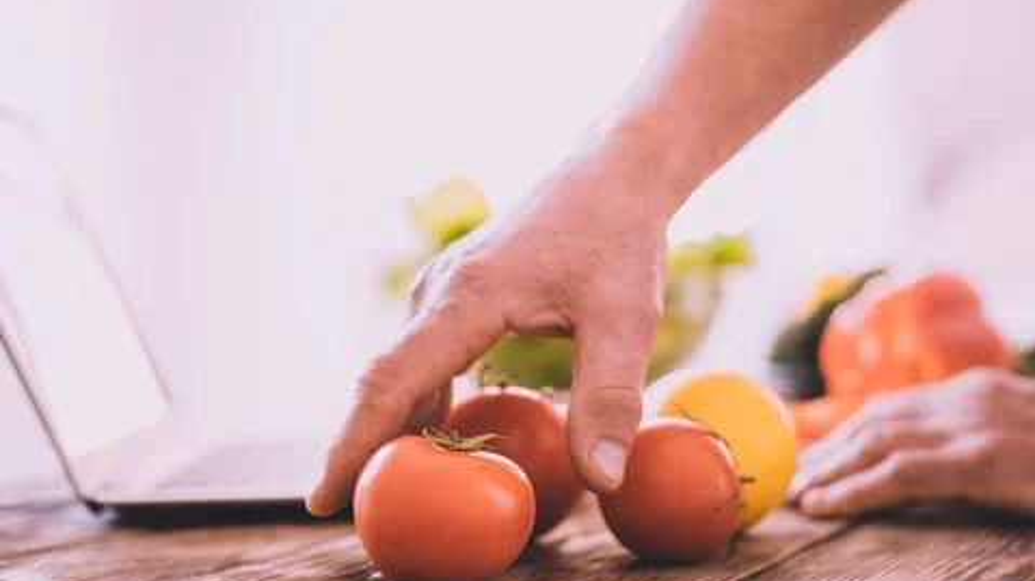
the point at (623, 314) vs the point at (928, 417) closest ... the point at (623, 314)
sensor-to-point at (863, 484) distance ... 850 mm
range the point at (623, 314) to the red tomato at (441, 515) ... 122 mm
